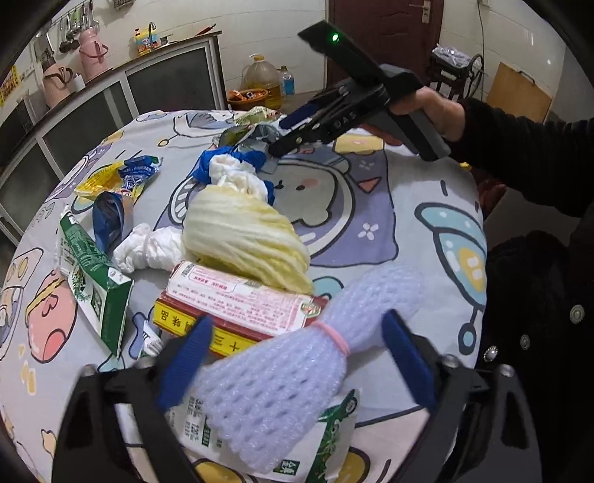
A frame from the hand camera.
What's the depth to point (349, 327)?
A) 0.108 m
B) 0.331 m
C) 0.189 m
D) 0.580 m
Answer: A
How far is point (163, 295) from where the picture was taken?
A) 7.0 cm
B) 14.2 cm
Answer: B
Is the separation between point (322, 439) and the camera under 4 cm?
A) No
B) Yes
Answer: A
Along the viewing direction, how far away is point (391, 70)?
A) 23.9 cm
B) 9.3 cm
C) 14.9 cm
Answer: C
